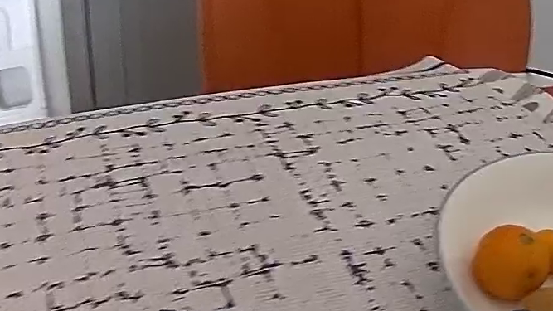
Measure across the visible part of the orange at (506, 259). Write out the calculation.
Physical size ≈ 3.7 cm
Edges: (482, 236), (535, 288)
Size in the image = √((535 - 482)² + (288 - 236)²) = 74 px
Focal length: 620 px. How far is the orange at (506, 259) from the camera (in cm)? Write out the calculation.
Depth = focal length · physical size / size in the image = 620 · 3.7 / 74 = 31.0 cm
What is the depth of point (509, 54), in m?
0.82
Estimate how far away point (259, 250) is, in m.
0.32
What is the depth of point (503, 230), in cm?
29.6
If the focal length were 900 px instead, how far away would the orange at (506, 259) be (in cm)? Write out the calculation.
Depth = focal length · physical size / size in the image = 900 · 3.7 / 74 = 45.0 cm
